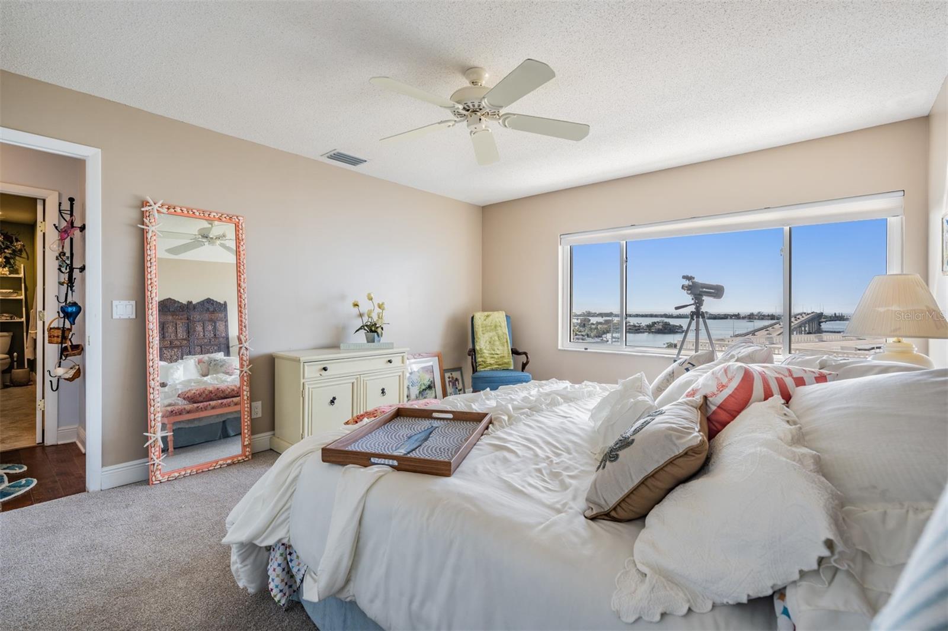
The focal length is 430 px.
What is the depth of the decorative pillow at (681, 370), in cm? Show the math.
Endpoints: (650, 392), (711, 350)
True size ≈ 37.8 cm
Size in the image = √((711 - 650)² + (392 - 350)²) = 74 px
Distance = focal length · true size / size in the image = 430 · 37.8 / 74 = 219.6 cm
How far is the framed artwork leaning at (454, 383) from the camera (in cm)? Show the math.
Endpoints: (452, 368), (456, 394)
True size ≈ 32.6 cm
Size in the image = √((456 - 452)² + (394 - 368)²) = 26 px
Distance = focal length · true size / size in the image = 430 · 32.6 / 26 = 539.2 cm
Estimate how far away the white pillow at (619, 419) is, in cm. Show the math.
Endpoints: (642, 373), (598, 456)
True size ≈ 36.9 cm
Size in the image = √((642 - 598)² + (456 - 373)²) = 94 px
Distance = focal length · true size / size in the image = 430 · 36.9 / 94 = 168.8 cm
